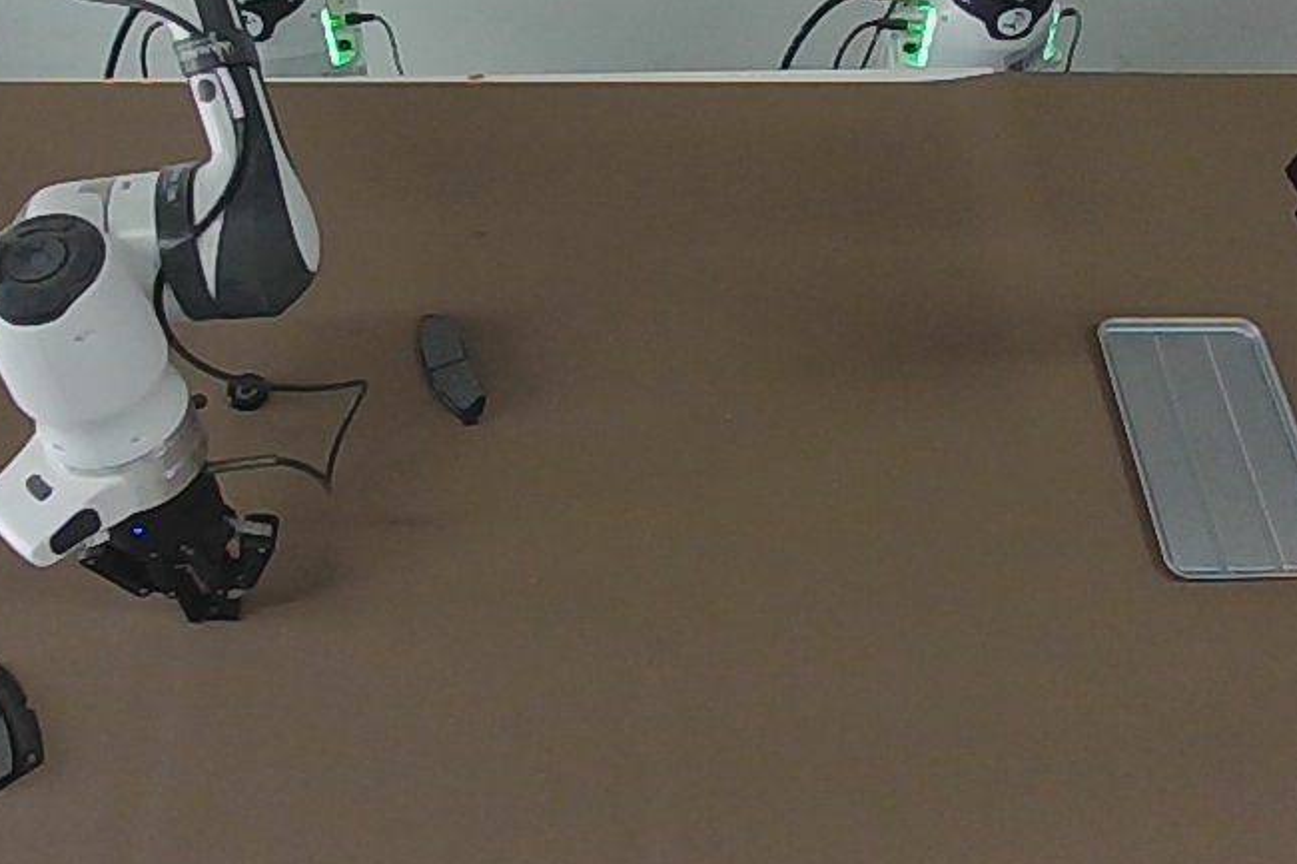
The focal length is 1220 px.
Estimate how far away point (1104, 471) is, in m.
0.99
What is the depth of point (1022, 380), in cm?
104.3
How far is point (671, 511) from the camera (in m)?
0.96
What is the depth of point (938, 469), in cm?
99.0
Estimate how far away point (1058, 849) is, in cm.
81.9
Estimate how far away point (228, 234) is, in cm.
73.2
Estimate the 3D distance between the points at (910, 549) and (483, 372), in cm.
37.6
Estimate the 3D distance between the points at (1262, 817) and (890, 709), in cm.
25.5
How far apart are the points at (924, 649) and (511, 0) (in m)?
1.35
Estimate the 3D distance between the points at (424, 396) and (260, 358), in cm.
14.8
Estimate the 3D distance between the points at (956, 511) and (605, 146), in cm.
48.3
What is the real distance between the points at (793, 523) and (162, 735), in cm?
48.3
